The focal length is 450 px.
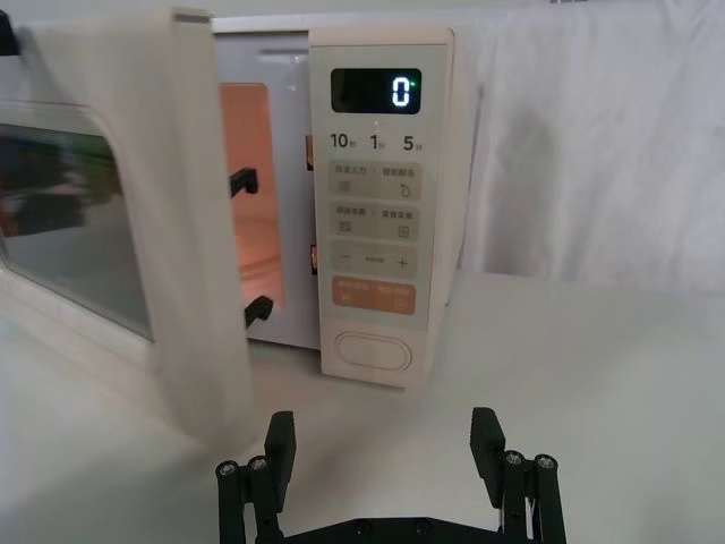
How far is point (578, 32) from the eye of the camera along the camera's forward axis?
0.50 m

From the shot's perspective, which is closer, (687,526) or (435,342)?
(687,526)

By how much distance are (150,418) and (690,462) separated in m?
0.37

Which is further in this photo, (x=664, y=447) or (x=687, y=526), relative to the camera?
(x=664, y=447)

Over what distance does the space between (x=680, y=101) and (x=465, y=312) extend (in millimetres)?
347

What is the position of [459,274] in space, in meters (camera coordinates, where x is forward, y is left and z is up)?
(0.542, -0.119, 0.000)

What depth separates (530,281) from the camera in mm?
528

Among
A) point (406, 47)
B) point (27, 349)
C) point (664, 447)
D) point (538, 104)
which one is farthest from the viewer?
point (538, 104)

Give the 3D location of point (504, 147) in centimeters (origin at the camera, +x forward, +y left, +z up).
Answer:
(57.2, -18.4, 16.3)

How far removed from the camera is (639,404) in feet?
1.11

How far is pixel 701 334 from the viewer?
0.42 metres

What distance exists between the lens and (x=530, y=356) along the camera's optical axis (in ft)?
1.29

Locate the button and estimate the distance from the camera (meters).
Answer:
(373, 351), 0.326 meters

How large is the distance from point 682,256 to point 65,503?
2.206ft

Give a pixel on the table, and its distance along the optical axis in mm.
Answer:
(588, 373), 373 mm

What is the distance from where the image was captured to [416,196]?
0.891ft

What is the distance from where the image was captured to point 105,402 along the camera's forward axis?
33.5 cm

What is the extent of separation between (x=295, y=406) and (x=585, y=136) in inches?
18.34

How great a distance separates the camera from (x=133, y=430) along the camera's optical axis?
1.020ft
